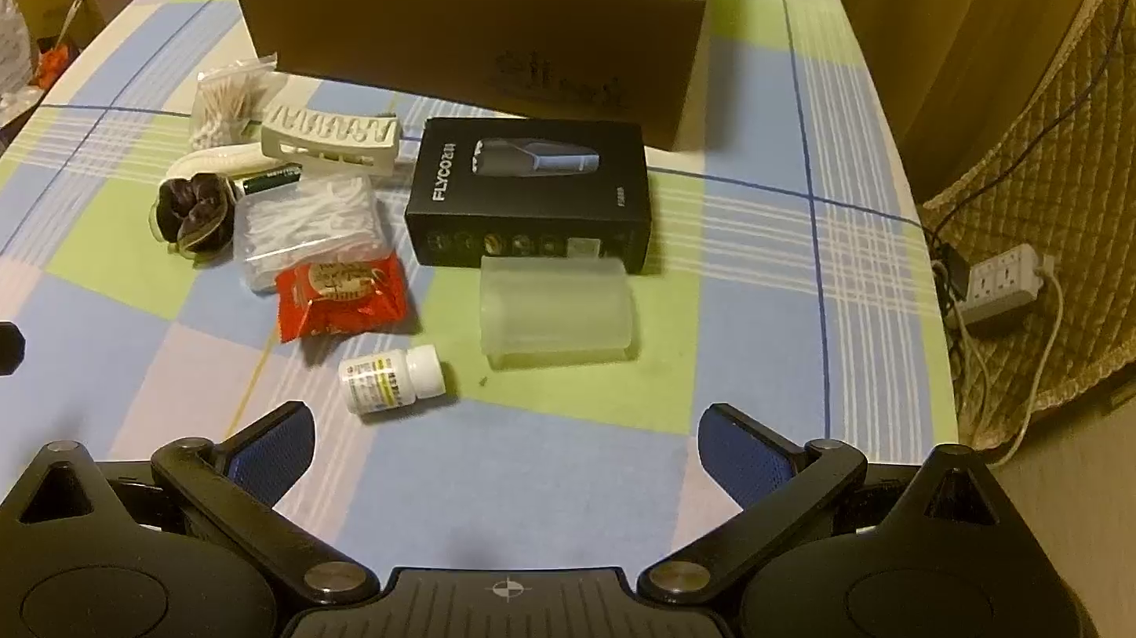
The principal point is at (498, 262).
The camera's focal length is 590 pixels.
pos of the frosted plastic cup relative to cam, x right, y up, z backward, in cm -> (1.7, -1.9, -28.9)
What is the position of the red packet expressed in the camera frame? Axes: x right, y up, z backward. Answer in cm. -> (-9.3, -1.4, -28.3)
